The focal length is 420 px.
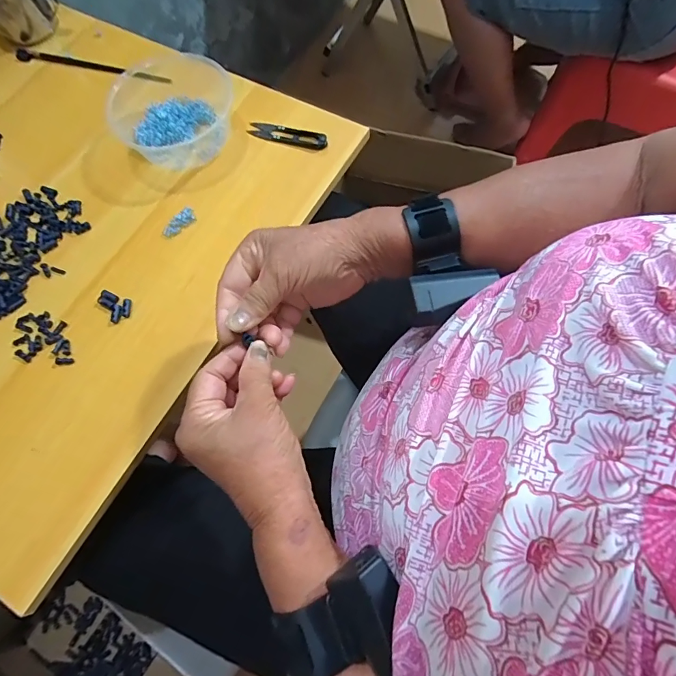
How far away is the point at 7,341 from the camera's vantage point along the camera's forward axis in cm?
43.2

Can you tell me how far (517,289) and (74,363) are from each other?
0.419 meters

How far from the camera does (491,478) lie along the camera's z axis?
7.40 inches

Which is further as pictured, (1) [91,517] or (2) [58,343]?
(2) [58,343]

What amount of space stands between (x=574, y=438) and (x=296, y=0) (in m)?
1.391

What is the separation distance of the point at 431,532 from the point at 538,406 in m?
0.081

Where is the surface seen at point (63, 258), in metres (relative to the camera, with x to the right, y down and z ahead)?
(-0.307, -0.089, 0.466)

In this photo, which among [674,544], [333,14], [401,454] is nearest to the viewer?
[674,544]

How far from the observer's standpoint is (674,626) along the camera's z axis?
119 mm

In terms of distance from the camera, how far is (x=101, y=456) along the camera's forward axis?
0.396 meters

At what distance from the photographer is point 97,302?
0.440 metres

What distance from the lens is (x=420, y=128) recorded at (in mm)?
1227

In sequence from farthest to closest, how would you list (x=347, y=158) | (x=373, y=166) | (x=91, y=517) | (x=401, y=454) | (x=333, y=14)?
(x=333, y=14)
(x=373, y=166)
(x=347, y=158)
(x=91, y=517)
(x=401, y=454)

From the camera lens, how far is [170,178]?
0.494m

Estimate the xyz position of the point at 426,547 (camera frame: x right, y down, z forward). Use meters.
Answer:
(0.043, 0.102, 0.202)

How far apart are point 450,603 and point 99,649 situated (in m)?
0.897

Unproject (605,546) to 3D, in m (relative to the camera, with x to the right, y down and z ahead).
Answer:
(0.090, 0.070, 0.139)

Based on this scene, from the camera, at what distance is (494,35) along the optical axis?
2.708 feet

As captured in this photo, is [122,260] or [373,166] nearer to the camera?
[122,260]

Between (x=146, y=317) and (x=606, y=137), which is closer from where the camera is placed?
(x=146, y=317)

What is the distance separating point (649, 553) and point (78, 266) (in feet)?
1.732

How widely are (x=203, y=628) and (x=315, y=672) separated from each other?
22.7 centimetres

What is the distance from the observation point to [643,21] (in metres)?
0.712
